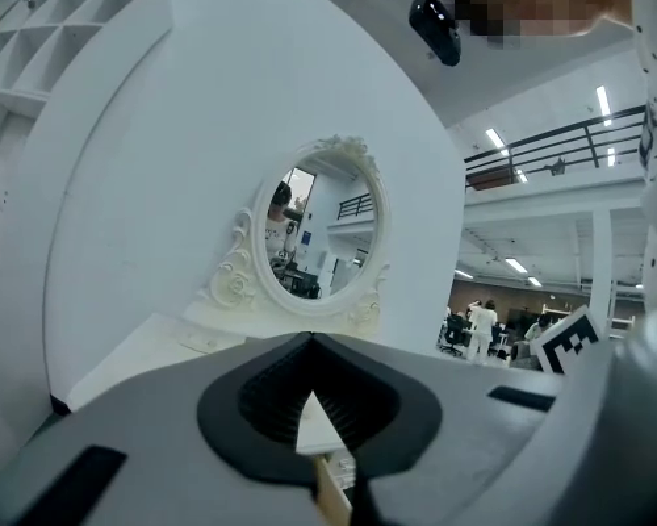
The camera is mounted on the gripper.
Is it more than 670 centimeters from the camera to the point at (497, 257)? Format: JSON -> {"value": false}
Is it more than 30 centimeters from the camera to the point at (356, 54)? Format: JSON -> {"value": true}
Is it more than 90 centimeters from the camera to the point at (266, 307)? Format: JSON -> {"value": false}
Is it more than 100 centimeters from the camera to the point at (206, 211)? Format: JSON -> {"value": false}
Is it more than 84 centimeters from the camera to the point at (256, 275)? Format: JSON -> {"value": false}
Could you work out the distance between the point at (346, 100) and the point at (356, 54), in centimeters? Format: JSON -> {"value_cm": 37}
